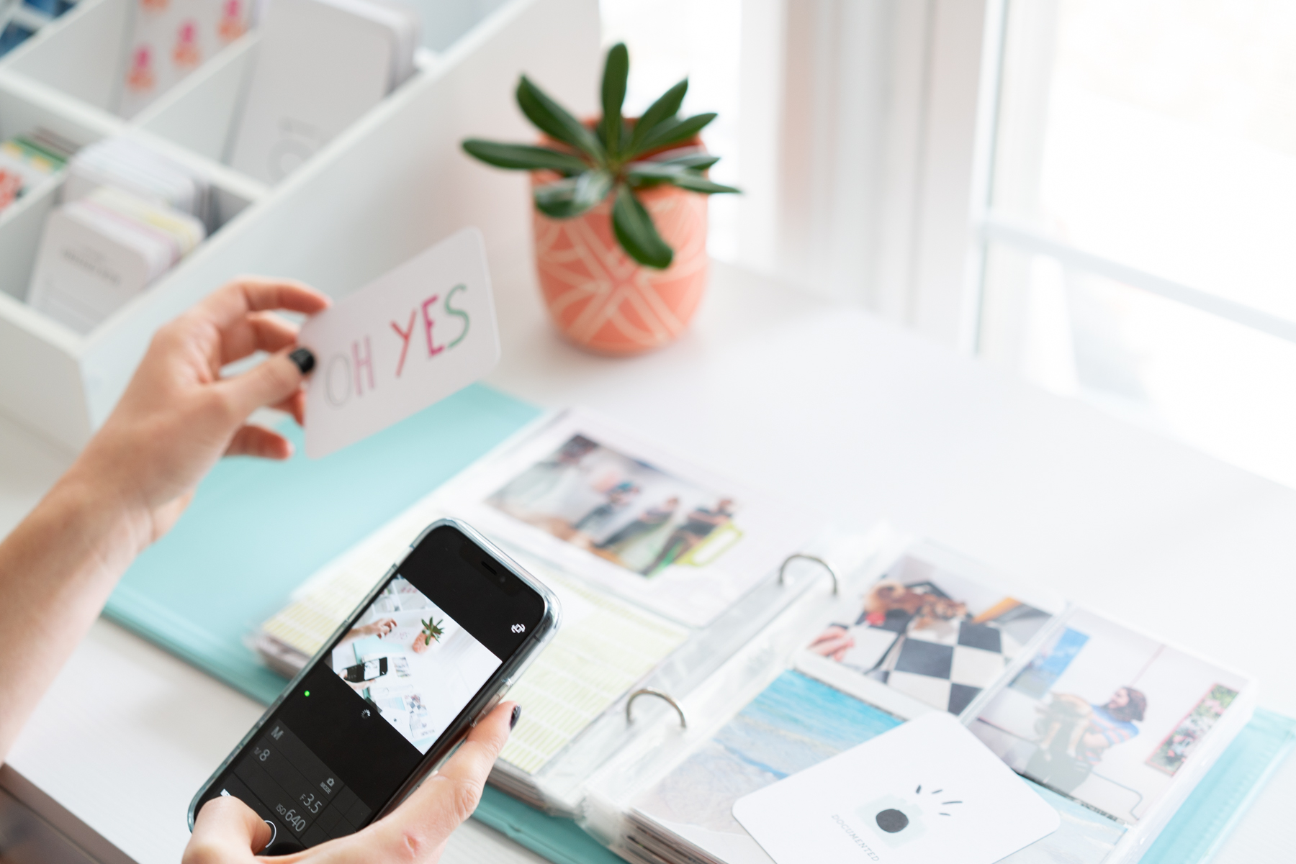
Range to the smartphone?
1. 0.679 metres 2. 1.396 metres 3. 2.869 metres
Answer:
1
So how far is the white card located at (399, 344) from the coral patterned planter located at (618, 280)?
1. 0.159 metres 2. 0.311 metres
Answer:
1
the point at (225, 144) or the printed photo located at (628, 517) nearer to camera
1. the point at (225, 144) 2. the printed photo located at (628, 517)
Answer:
2
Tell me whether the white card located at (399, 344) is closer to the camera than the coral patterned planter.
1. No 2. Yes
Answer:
2
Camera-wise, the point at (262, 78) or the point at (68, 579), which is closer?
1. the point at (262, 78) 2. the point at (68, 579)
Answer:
2
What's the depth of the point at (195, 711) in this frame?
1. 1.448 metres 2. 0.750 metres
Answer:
2
